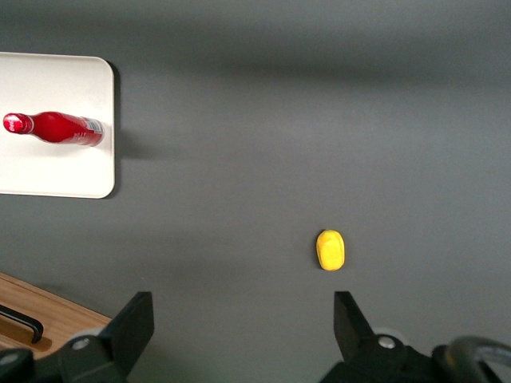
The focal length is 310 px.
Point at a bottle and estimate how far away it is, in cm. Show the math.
Pixel: (52, 127)
Edges: (52, 142), (54, 112)
Size in the image = √((54 − 52)² + (142 − 112)²) = 30 px
True size ≈ 4.6 cm
Distance = focal length × true size ÷ size in the image = 310 × 4.6 ÷ 30 = 47.5 cm
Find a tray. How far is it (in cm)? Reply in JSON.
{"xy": [73, 85], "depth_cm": 57.7}
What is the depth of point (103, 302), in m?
0.63
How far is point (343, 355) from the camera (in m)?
0.12
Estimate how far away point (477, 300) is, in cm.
62.8
